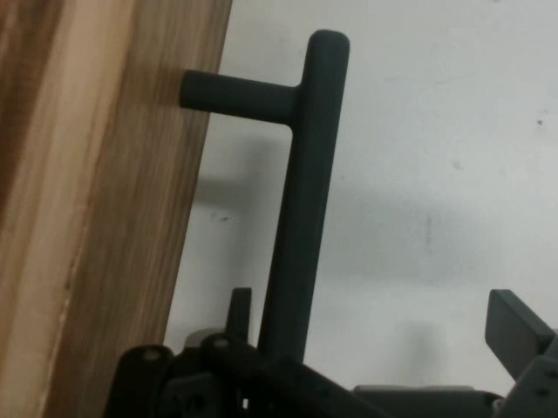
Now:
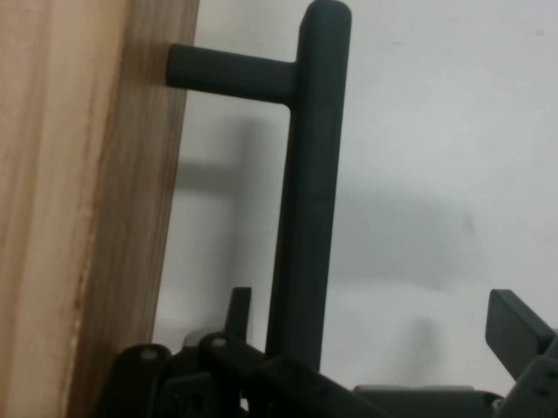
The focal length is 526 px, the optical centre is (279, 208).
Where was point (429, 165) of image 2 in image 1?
out of view
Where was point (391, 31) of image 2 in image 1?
out of view
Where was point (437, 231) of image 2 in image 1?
out of view
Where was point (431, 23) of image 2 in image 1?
out of view
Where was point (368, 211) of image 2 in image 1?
out of view
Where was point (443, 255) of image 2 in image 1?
out of view
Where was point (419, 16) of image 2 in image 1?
out of view
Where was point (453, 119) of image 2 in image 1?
out of view
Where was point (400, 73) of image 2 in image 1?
out of view
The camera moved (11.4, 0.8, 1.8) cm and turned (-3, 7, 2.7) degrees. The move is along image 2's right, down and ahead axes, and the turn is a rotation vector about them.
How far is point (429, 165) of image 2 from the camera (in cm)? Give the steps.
In image 1: out of view, so can't triangulate
Depth by eye ≈ 23.9 cm
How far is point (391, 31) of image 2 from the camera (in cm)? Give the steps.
In image 1: out of view, so can't triangulate
Depth by eye ≈ 24.6 cm
